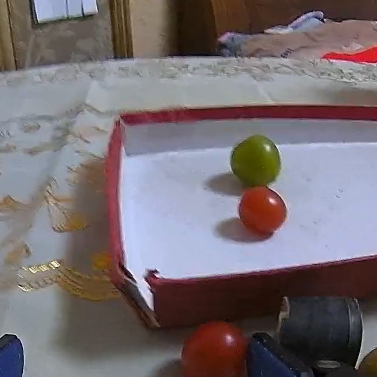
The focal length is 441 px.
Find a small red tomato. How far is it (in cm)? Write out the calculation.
Location: (260, 210)
Opposite edges: (242, 191), (279, 229)
Size in pixels = sqrt((279 - 242)^2 + (229 - 191)^2) = 53 px
Physical size ≈ 2.9 cm
Depth = focal length * physical size / size in pixels = 441 * 2.9 / 53 = 24.1 cm
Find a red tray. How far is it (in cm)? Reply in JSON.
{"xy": [328, 271], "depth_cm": 17.2}
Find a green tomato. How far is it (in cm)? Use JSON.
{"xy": [255, 159], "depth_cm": 27.4}
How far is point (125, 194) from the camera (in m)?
0.279
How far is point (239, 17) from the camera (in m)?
1.204
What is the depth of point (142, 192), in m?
0.291
